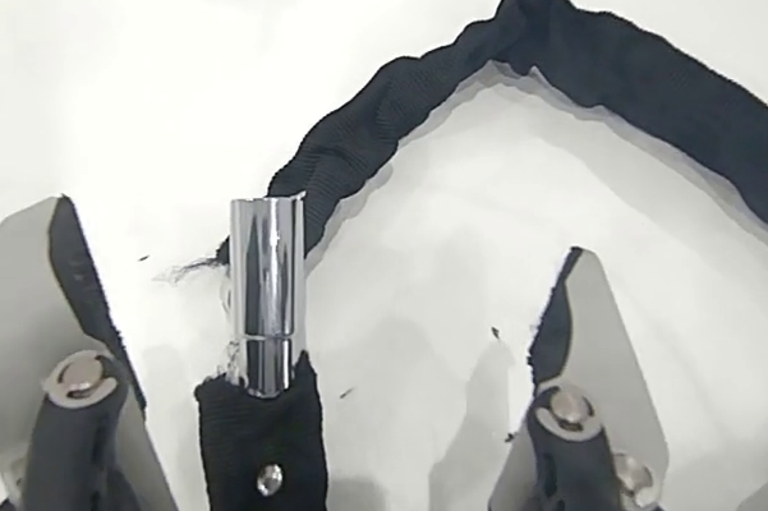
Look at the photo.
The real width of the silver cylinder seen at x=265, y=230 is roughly 1.8 cm.
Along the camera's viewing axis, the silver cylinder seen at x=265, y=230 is 14.7 cm out.
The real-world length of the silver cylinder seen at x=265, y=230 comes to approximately 4.7 cm.
